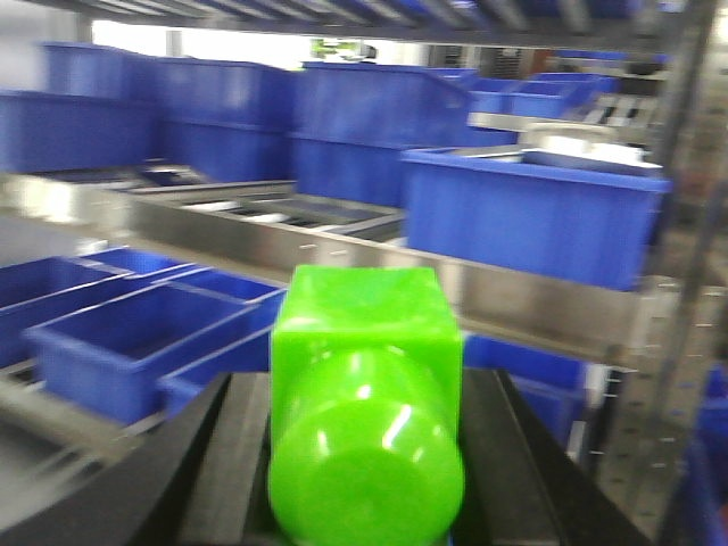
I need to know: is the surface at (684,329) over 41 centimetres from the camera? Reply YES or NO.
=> YES
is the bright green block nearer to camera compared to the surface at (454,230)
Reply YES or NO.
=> YES
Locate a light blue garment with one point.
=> no light blue garment in this image
